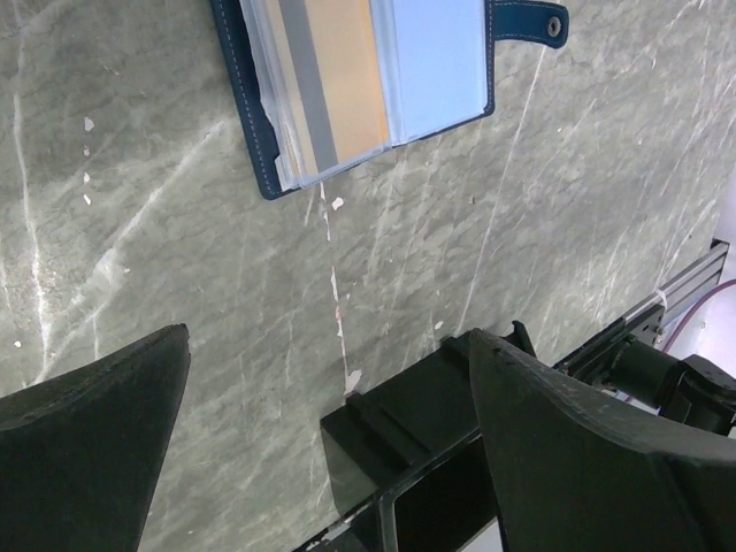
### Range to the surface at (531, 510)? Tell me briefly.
Estimated at 100 mm.

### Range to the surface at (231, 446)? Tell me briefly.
Estimated at 292 mm.

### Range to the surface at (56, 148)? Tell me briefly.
Estimated at 184 mm.

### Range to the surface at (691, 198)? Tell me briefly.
Estimated at 587 mm.

